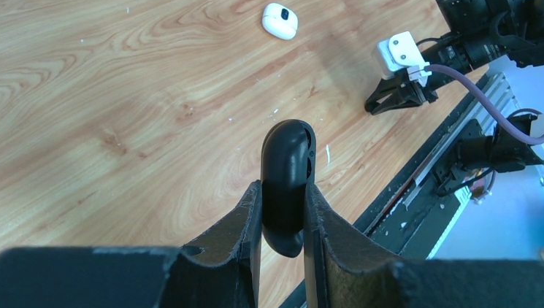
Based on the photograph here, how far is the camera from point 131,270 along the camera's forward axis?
34 mm

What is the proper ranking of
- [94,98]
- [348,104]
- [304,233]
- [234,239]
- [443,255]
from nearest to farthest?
[234,239] → [304,233] → [94,98] → [348,104] → [443,255]

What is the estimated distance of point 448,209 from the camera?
1.940 ft

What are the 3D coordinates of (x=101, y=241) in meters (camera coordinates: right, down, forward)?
(-0.177, 0.091, 0.336)

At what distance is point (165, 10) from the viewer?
39.8cm

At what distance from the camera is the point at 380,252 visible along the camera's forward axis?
0.244 ft

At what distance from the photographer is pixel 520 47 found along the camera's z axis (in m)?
0.343

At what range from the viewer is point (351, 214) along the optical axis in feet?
1.605

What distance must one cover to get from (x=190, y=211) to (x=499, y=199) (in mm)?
684

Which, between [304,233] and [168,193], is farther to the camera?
[168,193]

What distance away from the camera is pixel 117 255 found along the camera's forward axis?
0.035 m

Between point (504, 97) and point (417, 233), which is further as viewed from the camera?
point (504, 97)

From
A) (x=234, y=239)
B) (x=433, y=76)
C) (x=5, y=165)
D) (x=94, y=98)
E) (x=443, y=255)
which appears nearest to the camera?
(x=234, y=239)

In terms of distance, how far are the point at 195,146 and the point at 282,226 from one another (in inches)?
10.74

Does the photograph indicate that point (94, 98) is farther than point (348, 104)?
No

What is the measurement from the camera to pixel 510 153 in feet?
1.692

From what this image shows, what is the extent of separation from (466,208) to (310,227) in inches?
25.68

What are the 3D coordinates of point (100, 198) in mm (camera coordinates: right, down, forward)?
(-181, 47, 341)

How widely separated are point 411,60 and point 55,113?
390 mm

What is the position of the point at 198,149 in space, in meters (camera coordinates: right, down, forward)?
(-0.090, -0.006, 0.394)

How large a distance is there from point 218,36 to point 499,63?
2.418ft

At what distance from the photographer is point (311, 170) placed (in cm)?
14.7
